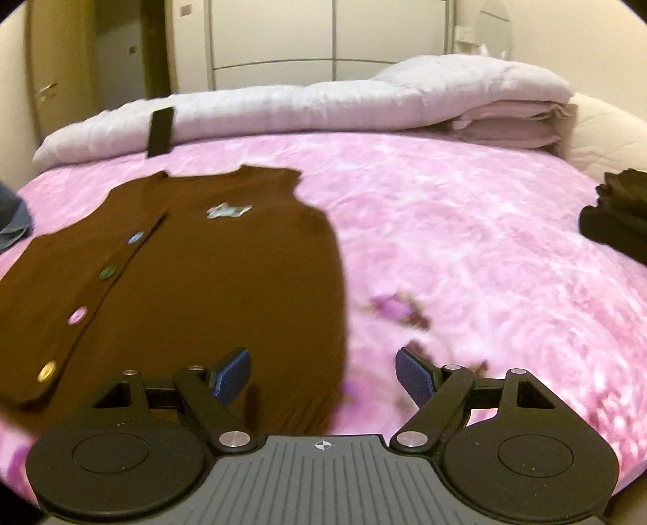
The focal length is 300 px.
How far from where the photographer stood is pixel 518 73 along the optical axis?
60.9cm

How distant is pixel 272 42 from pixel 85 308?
7.373ft

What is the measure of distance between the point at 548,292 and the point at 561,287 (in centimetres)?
3.1

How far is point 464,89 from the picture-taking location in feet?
2.187

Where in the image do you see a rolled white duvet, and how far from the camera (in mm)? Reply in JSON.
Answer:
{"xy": [282, 105], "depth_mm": 711}

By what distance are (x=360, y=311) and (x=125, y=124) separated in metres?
0.914

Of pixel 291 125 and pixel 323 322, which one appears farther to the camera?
pixel 291 125

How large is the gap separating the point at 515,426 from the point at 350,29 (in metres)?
2.378

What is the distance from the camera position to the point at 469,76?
0.650m

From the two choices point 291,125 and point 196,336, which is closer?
point 196,336

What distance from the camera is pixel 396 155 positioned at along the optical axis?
1.972 feet

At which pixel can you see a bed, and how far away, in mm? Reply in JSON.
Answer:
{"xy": [464, 225], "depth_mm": 354}

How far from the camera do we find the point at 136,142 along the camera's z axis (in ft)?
2.330

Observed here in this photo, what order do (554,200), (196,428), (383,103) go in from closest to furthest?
1. (196,428)
2. (554,200)
3. (383,103)

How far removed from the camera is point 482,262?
0.291 m

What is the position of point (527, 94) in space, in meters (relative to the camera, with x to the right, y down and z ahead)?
(0.654, -0.596, 0.637)

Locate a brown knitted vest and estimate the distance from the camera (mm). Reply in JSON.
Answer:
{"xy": [194, 282], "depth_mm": 263}

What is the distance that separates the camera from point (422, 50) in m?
1.618

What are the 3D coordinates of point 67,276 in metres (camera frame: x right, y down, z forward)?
(-0.287, -0.010, 0.258)

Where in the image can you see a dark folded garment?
(612, 220)

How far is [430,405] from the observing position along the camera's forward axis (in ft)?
0.236
